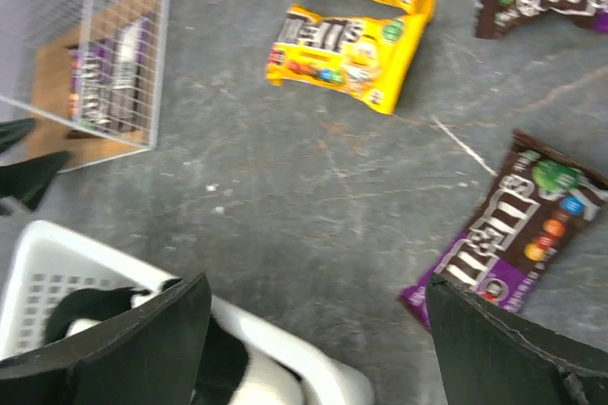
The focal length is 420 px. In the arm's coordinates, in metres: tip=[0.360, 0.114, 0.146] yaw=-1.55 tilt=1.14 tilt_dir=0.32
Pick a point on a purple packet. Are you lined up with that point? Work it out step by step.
Purple packet: at (548, 194)
Where the gripper would land if lowered vertically: (438, 292)
Offset right in the image ≈ 0.067 m
Offset up in the image ≈ 0.047 m
Image right, in the arm's axes = (cos(yaw), sin(yaw)) = (cos(-1.55), sin(-1.55)) = (0.021, -1.000)
Image up, in the arm's axes = (-sin(yaw), cos(yaw)) = (1.000, 0.021)
Move = offset right × image right + offset up × image up = 0.067 × (0.021, -1.000) + 0.047 × (1.000, 0.021) = (0.048, -0.066) m
Target = tip + move = (0.360, 0.114) + (0.048, -0.066) = (0.408, 0.048) m
Length of the move = √(0.048² + (-0.066)²) = 0.082 m
Lined up (within 0.02 m)? 0.082 ≥ 0.02, so no
